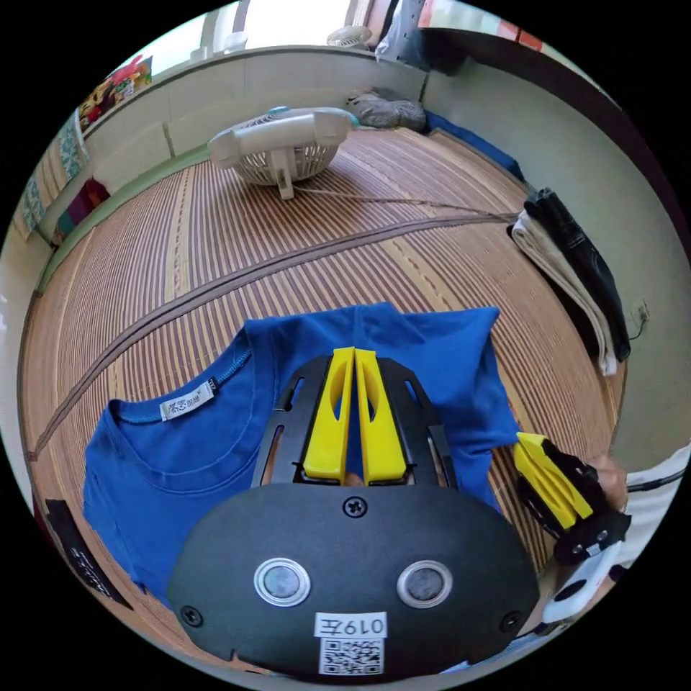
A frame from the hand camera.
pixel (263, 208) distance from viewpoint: 43.2 centimetres
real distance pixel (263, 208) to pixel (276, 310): 34.9 centimetres
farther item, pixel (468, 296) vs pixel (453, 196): Pixel (453, 196)
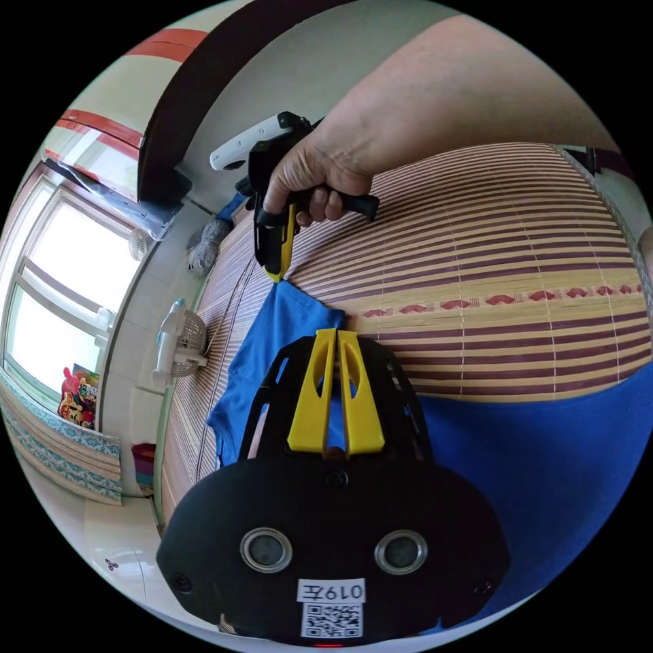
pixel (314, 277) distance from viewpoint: 45.5 centimetres
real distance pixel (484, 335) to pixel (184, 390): 149.3 centimetres
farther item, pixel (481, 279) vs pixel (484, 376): Pixel (481, 279)
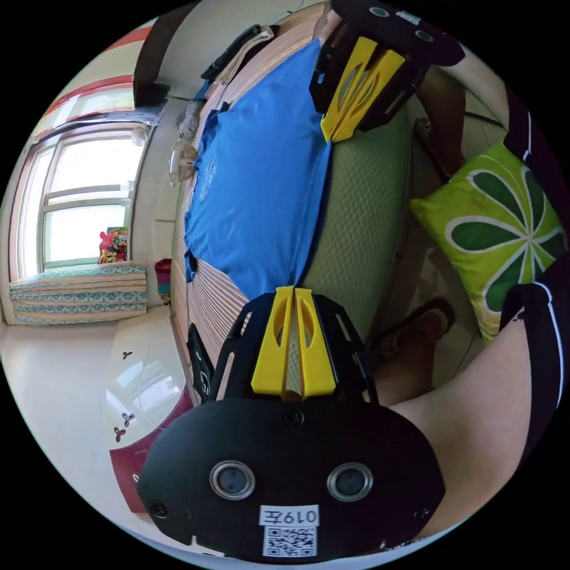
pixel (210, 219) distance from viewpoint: 57.2 centimetres
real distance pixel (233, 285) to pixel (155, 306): 315.2 centimetres
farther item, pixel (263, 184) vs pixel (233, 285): Pixel (233, 285)
